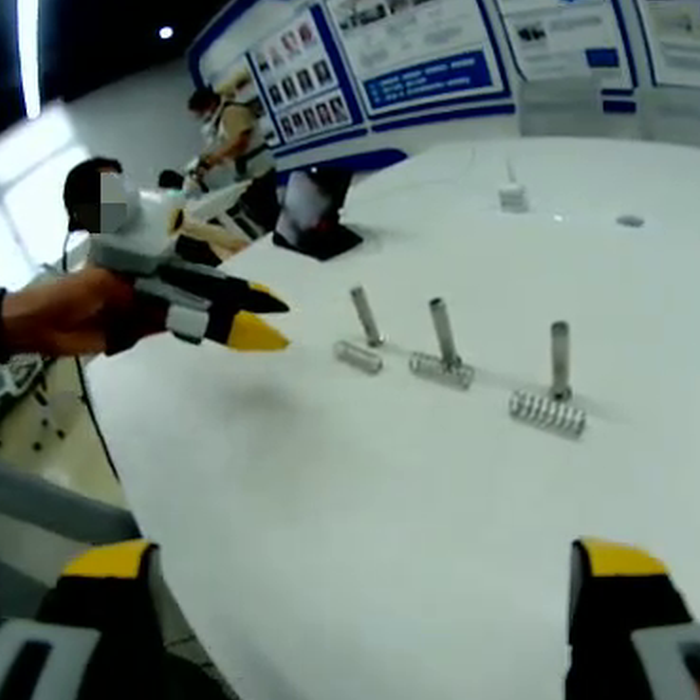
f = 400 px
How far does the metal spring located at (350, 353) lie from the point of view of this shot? ~351 millimeters.
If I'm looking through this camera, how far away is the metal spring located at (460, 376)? ~288 millimeters.
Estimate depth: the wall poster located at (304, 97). ~2762 millimeters.
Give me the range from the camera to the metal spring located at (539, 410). ~239 millimeters.
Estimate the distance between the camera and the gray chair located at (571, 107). ~1413 millimeters.
